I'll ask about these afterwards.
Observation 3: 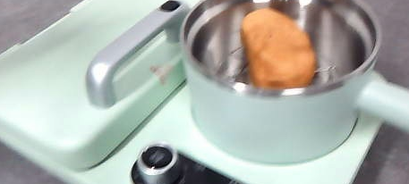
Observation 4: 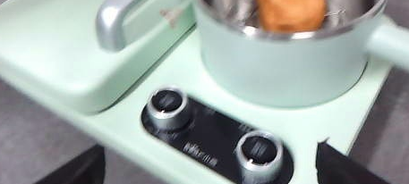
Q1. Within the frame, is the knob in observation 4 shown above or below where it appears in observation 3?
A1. above

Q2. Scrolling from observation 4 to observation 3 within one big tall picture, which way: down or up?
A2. up

